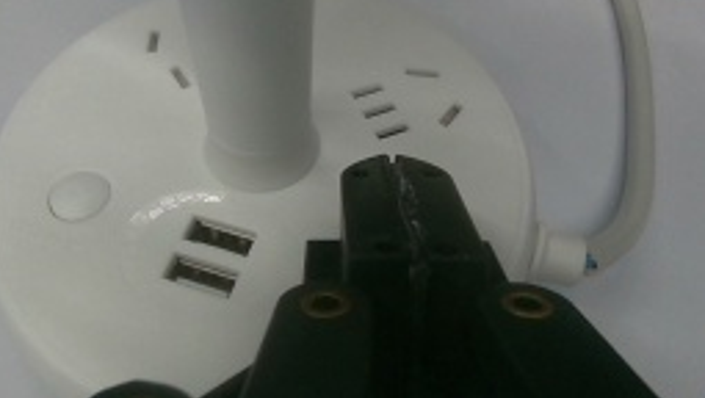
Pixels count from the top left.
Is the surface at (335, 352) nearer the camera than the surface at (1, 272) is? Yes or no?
Yes.
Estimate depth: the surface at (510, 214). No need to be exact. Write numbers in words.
Five inches.
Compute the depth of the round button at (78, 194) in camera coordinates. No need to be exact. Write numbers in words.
Five inches.
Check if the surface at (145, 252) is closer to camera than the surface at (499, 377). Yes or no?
No.
